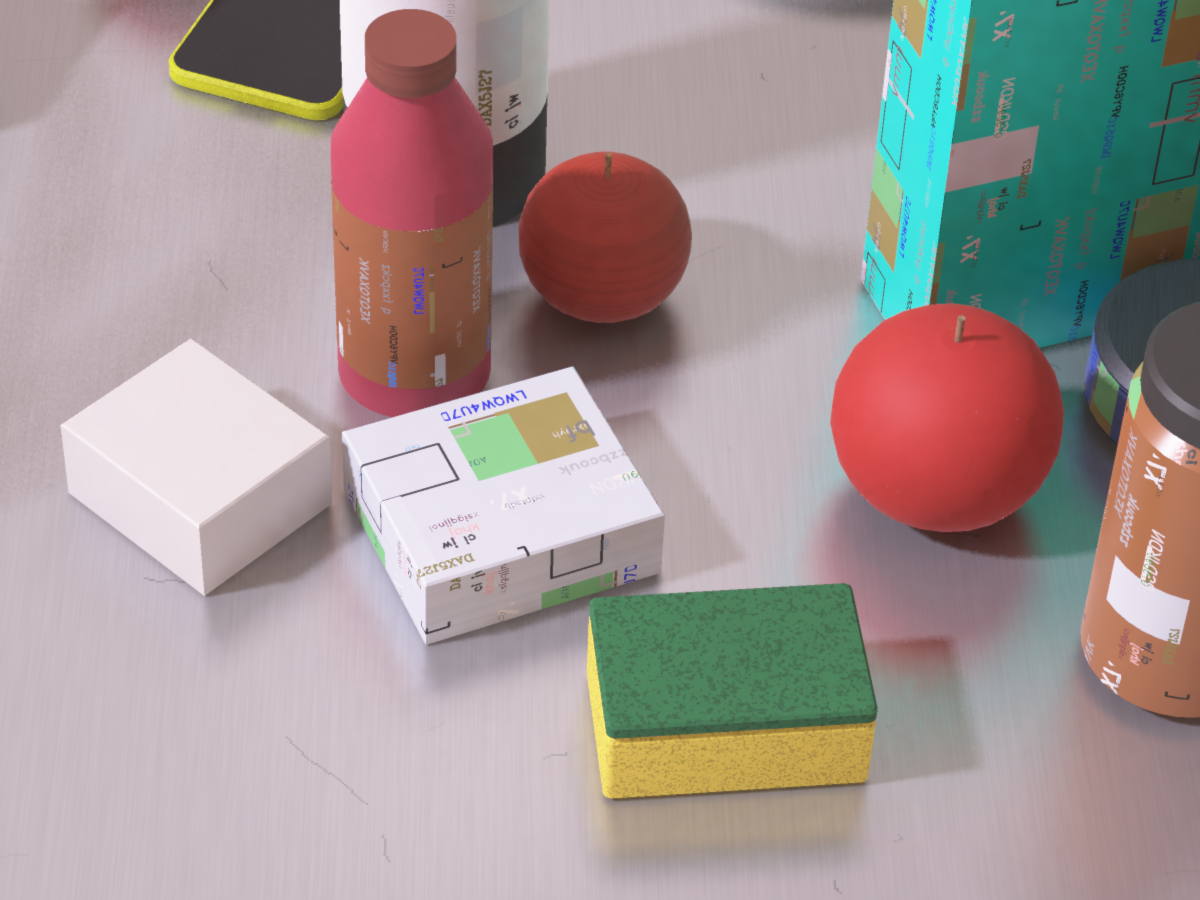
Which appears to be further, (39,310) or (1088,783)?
(39,310)

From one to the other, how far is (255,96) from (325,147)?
0.119ft

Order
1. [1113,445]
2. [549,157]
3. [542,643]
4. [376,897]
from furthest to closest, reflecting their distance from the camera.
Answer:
[549,157]
[1113,445]
[542,643]
[376,897]

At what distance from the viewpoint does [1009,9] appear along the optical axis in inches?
42.48

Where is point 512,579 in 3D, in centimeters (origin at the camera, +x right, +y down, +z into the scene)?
(-2.9, 4.2, 109.0)

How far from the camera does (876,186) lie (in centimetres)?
118.9

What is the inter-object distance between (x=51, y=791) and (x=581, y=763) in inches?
6.60

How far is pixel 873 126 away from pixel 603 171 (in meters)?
0.155

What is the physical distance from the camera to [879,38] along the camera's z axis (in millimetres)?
1327

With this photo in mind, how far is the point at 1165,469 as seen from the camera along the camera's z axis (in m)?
1.007

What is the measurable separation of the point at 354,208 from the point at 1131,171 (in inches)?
10.65

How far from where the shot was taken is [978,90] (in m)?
1.100

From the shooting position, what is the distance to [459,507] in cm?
109.9

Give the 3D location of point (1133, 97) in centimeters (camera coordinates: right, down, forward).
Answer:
(18.1, -11.9, 112.9)

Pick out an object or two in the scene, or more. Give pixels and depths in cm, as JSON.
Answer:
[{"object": "sponge", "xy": [729, 690], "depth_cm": 103.8}, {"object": "bottle", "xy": [412, 223], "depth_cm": 110.3}]

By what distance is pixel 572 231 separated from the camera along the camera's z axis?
1.167 metres

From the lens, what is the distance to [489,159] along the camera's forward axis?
1.110 metres

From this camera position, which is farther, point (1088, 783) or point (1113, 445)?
point (1113, 445)
